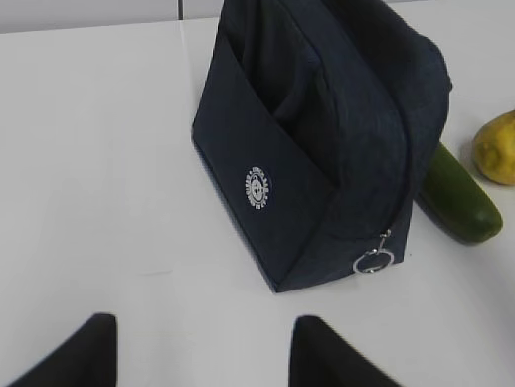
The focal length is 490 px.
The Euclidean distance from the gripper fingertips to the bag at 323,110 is 0.208 m.
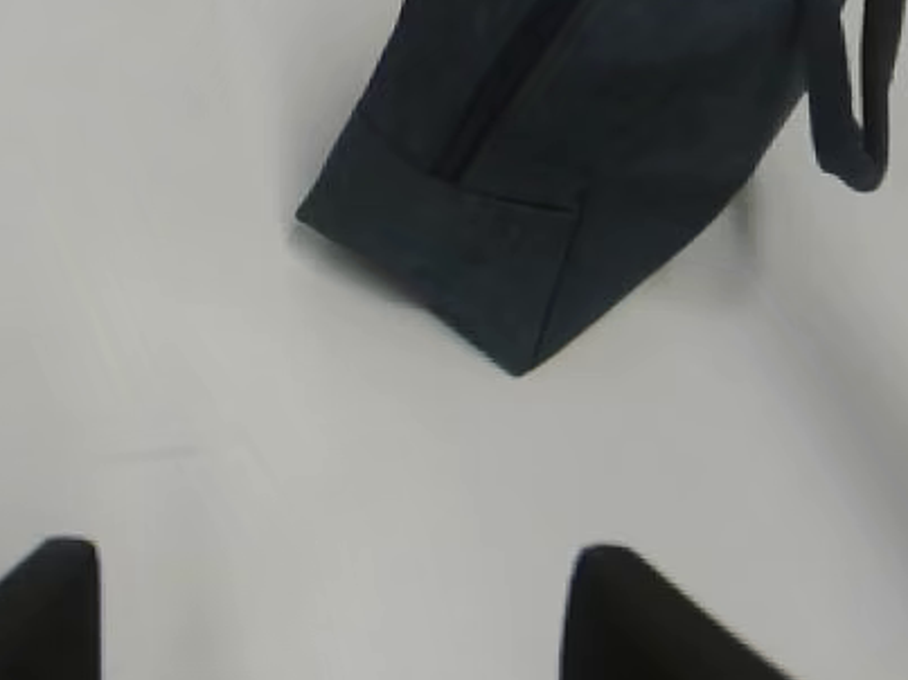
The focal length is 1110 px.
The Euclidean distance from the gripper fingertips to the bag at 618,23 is 0.206 m.
